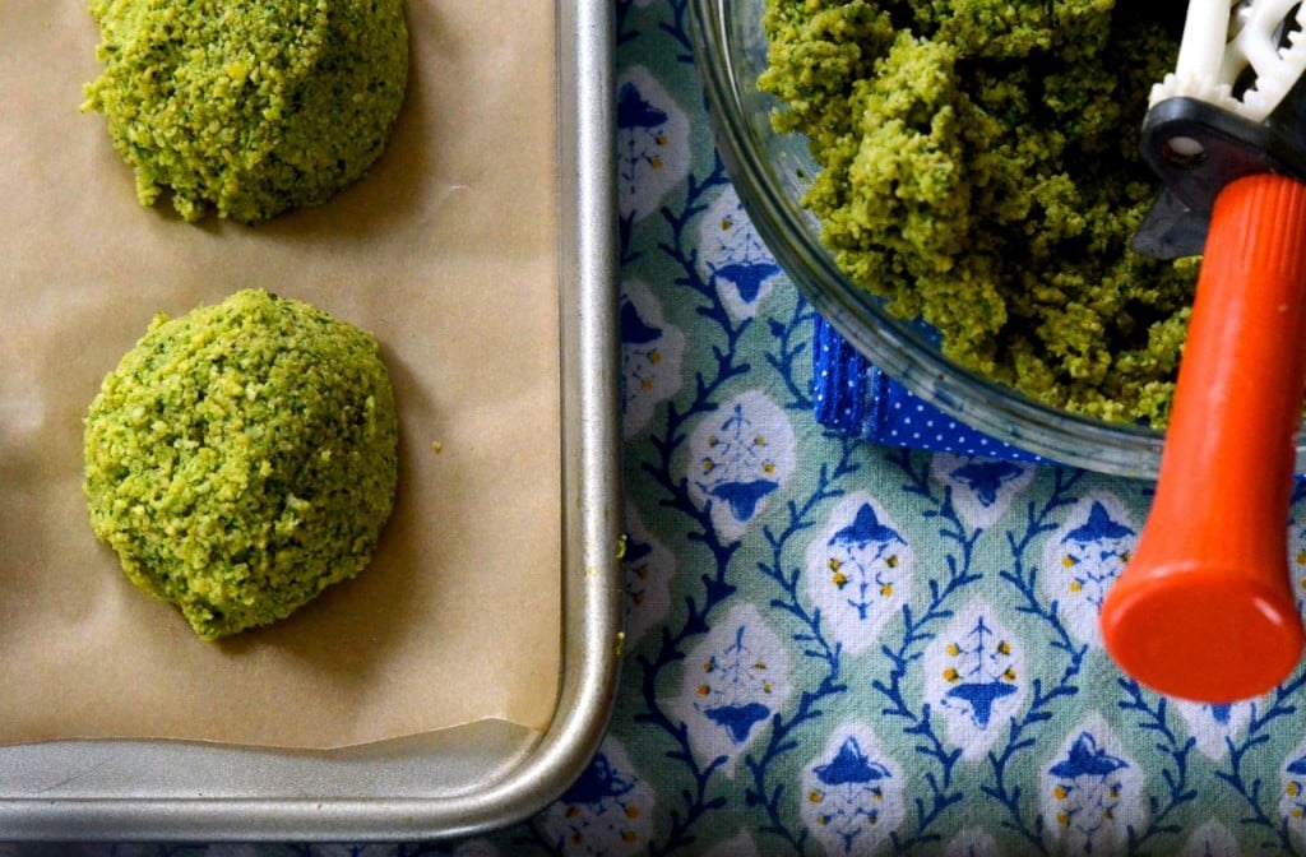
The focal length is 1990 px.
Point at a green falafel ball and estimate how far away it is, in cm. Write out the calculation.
Pixel: (241, 461)
Opposite edges: (174, 601), (315, 309)
Size in pixels = sqrt((315 - 174)^2 + (601 - 309)^2) = 324 px
Actual size: about 5.2 cm
Distance from the camera = focal length * actual size / size in pixels = 1990 * 5.2 / 324 = 31.9 cm
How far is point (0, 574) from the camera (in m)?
0.327
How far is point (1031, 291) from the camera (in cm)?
27.6
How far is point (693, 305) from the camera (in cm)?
34.3
